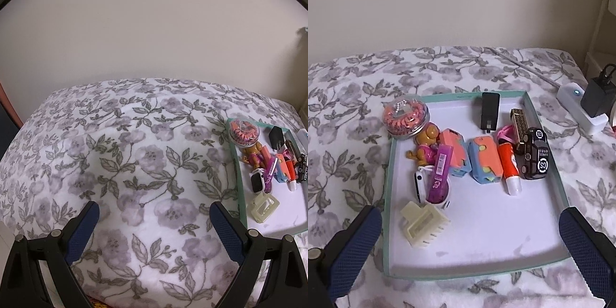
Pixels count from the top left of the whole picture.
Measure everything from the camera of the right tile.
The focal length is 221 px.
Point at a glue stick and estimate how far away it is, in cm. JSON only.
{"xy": [509, 168], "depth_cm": 29.6}
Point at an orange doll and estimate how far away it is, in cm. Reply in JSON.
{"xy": [426, 146], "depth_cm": 31.9}
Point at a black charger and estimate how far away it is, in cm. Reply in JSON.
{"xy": [489, 110], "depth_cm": 34.5}
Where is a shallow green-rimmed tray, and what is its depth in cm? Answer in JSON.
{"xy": [553, 188], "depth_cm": 29.5}
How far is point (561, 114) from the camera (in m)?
0.397
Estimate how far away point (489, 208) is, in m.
0.285
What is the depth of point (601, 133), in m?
0.367
